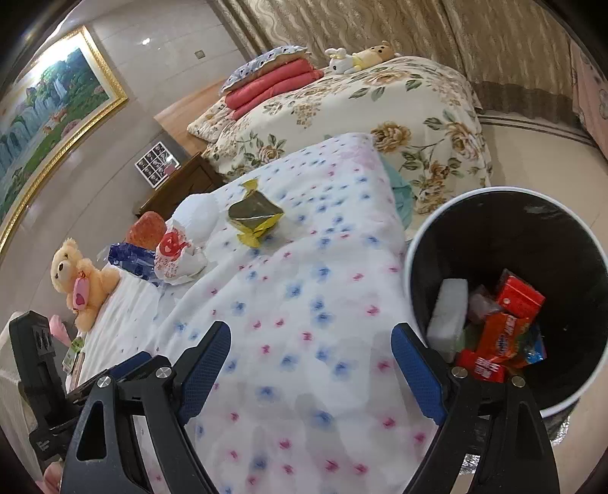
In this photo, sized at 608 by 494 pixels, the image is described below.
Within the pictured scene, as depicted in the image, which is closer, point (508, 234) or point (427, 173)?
point (508, 234)

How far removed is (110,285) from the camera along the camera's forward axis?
1.382 feet

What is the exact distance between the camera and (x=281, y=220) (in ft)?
0.793

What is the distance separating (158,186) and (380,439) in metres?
1.631

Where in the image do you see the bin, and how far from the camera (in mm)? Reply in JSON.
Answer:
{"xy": [505, 213], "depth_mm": 171}

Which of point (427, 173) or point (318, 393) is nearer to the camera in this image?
point (318, 393)

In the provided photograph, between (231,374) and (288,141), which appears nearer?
(231,374)

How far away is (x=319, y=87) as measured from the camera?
837 mm

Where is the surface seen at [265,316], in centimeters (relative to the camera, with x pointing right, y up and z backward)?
(-3.3, -4.2, -17.2)

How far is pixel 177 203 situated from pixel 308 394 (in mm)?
1400

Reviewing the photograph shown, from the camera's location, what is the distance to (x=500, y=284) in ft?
0.710

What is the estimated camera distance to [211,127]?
1.309 meters

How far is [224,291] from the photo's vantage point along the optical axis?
21.2 cm

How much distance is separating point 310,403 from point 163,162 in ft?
5.345

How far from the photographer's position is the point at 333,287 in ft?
0.530

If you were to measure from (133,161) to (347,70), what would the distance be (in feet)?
4.834

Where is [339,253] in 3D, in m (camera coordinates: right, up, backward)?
(0.023, 0.006, -0.176)

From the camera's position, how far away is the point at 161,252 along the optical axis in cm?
23.2
